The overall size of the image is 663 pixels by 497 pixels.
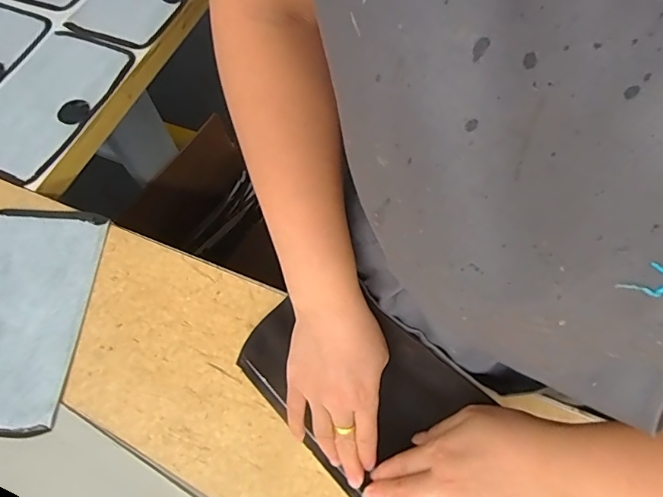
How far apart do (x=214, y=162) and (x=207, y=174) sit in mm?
35

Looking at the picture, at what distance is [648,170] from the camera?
0.396ft

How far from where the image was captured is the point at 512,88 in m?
0.140

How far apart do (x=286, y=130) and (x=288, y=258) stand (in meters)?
0.088

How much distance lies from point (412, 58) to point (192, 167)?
1005 mm

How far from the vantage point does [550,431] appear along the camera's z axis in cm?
29.4

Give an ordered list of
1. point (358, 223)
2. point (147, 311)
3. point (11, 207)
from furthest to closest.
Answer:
point (11, 207)
point (147, 311)
point (358, 223)

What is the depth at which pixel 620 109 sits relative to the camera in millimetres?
118

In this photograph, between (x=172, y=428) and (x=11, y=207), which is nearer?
(x=172, y=428)

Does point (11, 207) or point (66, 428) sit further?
point (11, 207)

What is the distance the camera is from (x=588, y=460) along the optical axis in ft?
0.880

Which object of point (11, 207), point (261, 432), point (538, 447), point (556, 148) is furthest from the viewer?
point (11, 207)

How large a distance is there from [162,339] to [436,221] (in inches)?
13.43

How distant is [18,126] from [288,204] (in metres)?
0.431

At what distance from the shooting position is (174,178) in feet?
3.444

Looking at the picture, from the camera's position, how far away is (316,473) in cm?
38.8

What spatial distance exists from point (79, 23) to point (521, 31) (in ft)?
2.210

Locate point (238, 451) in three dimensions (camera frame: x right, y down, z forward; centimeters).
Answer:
(-8.0, 17.4, 39.4)

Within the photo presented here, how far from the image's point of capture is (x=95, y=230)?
477 mm

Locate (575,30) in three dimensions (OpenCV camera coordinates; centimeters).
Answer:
(6.1, -5.5, 11.9)

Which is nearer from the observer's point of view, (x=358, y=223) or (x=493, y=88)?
(x=493, y=88)

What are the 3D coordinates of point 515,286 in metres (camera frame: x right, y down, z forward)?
(0.066, 0.013, 0.169)

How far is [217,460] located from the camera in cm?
39.1
